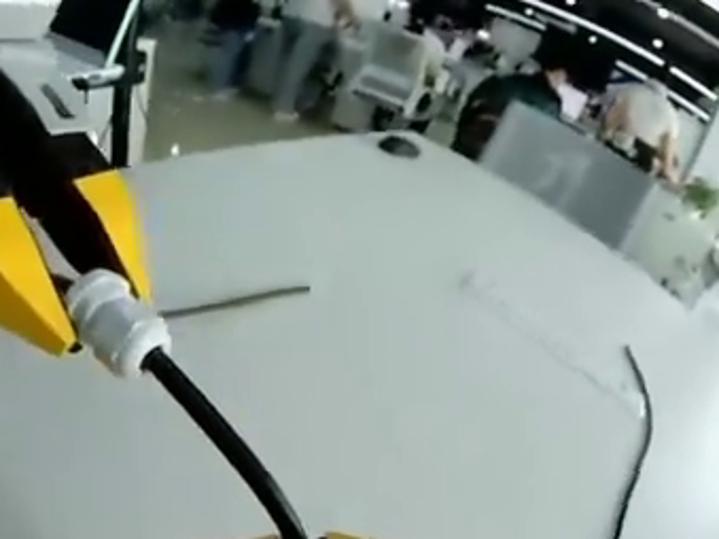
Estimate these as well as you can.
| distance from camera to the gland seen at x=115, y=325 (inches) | 4 |
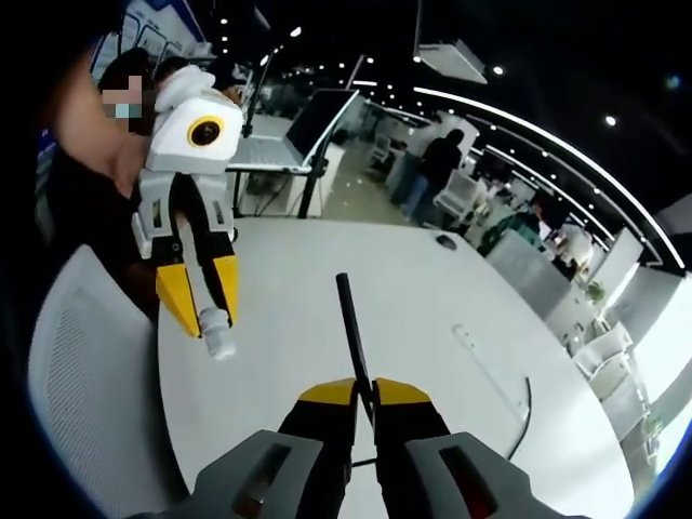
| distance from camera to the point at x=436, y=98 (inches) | 164 |
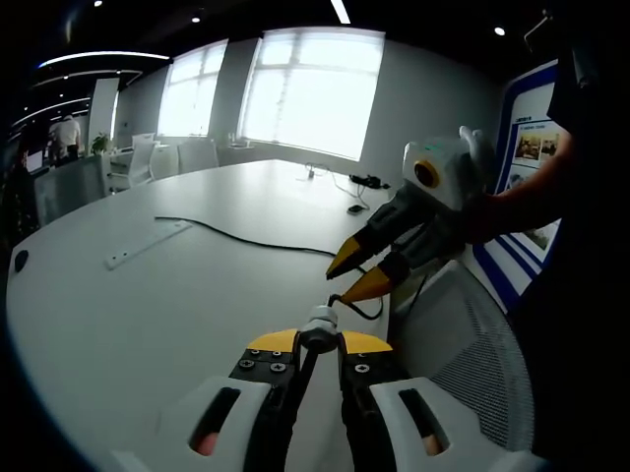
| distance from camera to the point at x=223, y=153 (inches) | 90 |
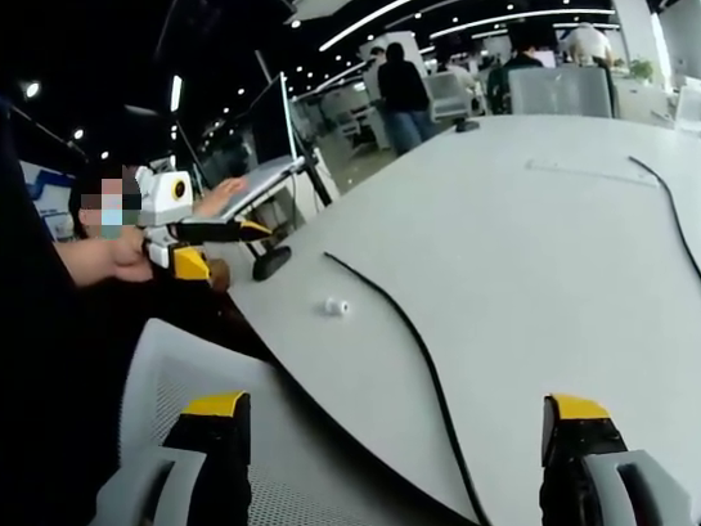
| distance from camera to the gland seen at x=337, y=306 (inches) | 14 |
